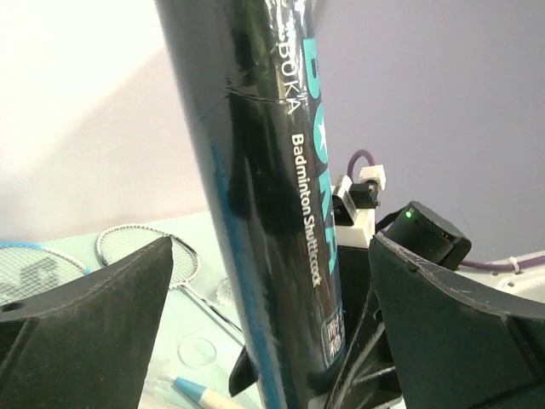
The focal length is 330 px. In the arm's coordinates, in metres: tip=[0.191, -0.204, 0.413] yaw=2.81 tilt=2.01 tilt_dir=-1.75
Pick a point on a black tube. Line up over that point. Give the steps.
Black tube: at (243, 54)
Going straight down, the gripper lands: below the image
Gap right in the image ≈ -0.034 m
Gap up in the image ≈ 0.009 m
Image right, in the arm's axes = (cos(yaw), sin(yaw)) = (cos(2.81), sin(2.81)) = (-0.946, 0.326)
Image up, in the arm's axes = (-sin(yaw), cos(yaw)) = (-0.326, -0.946)
Move = gap right × image right + gap up × image up = -0.034 × (-0.946, 0.326) + 0.009 × (-0.326, -0.946) = (0.029, -0.020) m
New position = tip + move = (0.191, -0.204) + (0.029, -0.020) = (0.220, -0.224) m
Distance to move = √(0.029² + (-0.020)²) = 0.035 m
Already lined up (within 0.02 m)? 0.035 ≥ 0.02, so no
